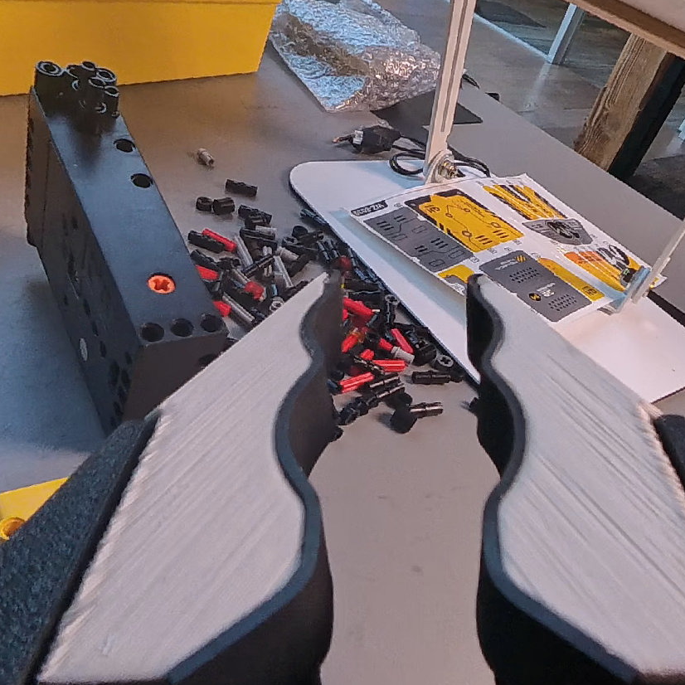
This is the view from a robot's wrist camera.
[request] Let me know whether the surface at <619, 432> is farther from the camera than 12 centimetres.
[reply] No
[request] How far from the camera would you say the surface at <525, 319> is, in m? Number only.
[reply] 0.115
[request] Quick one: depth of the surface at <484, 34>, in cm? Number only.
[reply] 399.9
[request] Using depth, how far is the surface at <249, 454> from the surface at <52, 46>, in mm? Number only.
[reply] 349
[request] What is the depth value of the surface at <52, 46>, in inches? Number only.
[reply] 14.4
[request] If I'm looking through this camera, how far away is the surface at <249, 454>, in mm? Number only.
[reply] 90
